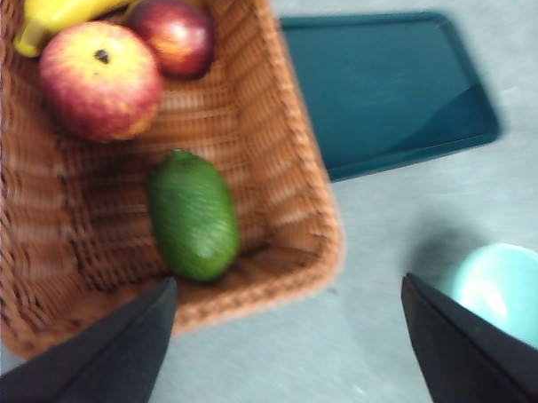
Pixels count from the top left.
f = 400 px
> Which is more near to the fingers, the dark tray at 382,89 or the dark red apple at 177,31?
The dark red apple.
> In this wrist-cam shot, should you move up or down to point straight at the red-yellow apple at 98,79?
Up.
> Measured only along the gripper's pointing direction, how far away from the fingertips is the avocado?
4.5 in.
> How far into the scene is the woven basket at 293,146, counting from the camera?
11.2 in.
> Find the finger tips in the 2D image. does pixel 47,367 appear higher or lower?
Lower.
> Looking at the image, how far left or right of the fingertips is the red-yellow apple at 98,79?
4.4 in to the left.
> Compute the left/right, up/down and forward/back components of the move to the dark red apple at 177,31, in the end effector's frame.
3.0 in to the left, 3.0 in up, 7.3 in forward.
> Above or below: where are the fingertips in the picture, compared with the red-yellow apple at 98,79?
Below.
